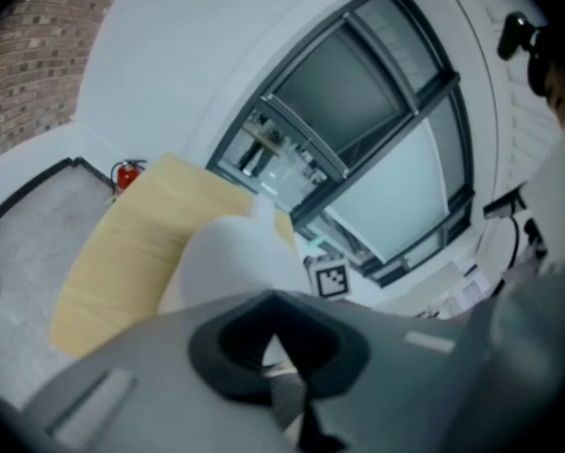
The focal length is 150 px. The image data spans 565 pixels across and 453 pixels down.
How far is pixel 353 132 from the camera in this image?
1107 mm

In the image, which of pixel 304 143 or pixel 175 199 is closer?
pixel 175 199

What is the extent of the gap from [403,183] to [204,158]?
1765mm

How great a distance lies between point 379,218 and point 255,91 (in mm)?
1675

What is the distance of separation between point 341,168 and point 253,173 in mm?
1686

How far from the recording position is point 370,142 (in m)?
1.024

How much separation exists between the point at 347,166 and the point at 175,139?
122.8 centimetres

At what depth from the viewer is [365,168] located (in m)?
1.051

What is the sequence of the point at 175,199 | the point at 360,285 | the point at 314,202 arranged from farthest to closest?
1. the point at 360,285
2. the point at 314,202
3. the point at 175,199

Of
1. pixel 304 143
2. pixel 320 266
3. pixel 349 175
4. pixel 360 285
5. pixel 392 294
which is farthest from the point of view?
pixel 392 294

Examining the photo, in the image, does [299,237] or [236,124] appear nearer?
[236,124]

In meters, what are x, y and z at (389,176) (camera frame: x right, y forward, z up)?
(1.013, 1.206, 0.456)

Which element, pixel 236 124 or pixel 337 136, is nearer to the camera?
pixel 236 124

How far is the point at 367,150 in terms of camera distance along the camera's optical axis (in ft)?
3.346

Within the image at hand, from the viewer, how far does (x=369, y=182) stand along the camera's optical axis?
1.244 metres

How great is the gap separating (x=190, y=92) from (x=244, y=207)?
632 millimetres

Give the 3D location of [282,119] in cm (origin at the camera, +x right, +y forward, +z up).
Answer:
(0.8, 83.1, 68.6)

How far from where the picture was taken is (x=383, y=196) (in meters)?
1.351

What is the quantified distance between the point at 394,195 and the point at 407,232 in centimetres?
79.0

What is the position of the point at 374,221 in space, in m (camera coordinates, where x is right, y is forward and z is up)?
(1.049, 1.566, 0.052)

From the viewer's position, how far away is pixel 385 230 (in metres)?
1.684

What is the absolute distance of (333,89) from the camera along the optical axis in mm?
862

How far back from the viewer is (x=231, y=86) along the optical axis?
494 millimetres
